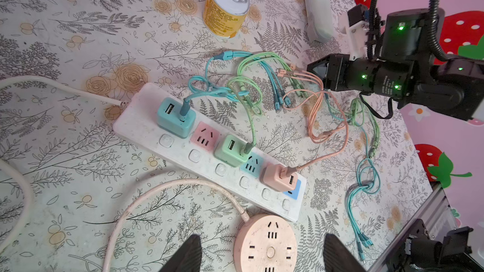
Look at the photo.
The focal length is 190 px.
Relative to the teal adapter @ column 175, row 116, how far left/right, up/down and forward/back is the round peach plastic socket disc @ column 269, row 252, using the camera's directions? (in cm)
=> Right 11.4cm; down 19.0cm; forward 6.6cm.
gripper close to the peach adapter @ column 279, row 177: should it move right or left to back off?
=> Left.
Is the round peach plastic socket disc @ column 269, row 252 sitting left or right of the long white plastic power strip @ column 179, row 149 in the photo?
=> Right.
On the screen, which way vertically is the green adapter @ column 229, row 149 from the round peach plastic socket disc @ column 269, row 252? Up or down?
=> Up.
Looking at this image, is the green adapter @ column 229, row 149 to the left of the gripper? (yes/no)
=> Yes.
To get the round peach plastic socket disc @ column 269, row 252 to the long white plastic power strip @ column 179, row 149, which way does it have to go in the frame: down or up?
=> Up.
